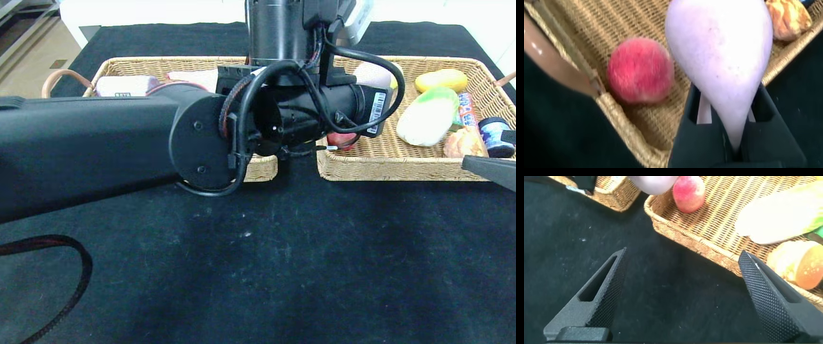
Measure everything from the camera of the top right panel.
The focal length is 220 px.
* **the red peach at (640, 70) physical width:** 0.062 m
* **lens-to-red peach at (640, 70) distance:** 0.198 m
